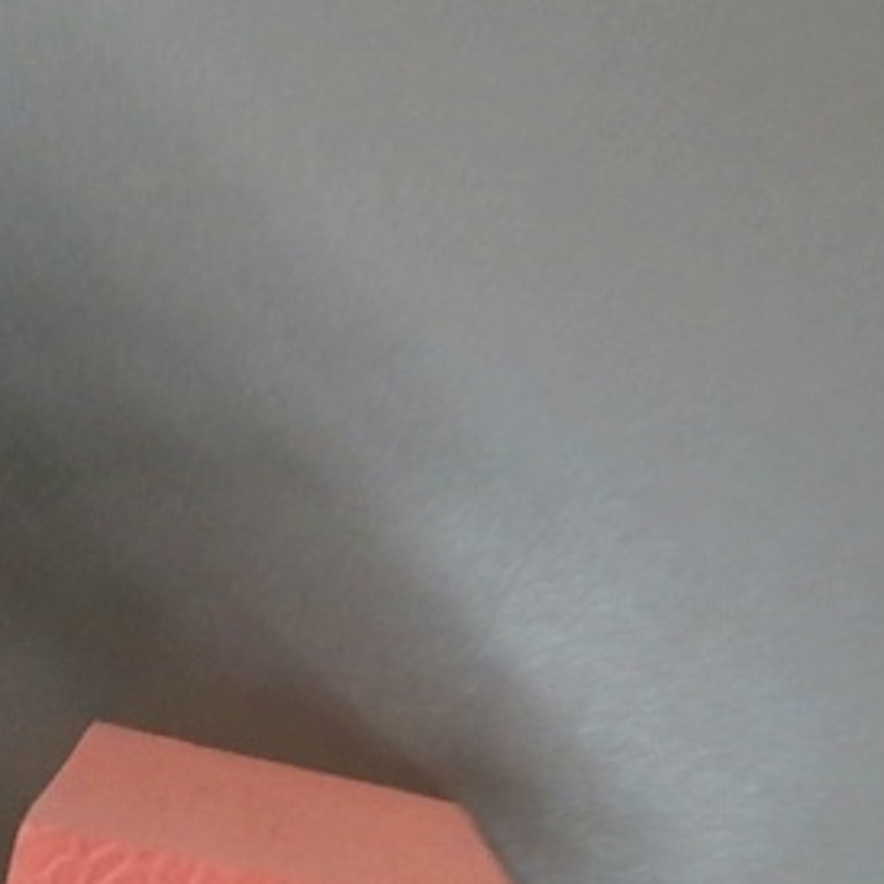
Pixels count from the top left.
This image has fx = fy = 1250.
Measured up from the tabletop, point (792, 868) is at 0.0 inches.
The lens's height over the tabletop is 7.7 inches.
